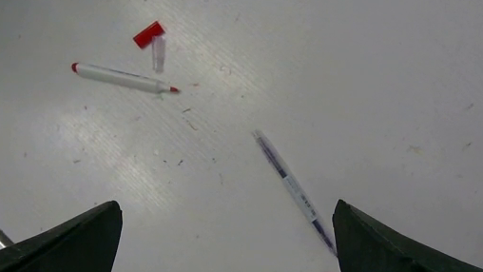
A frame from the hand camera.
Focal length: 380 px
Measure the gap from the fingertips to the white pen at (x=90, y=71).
Roughly 294 mm.
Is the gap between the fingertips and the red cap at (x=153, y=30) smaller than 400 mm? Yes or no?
Yes.
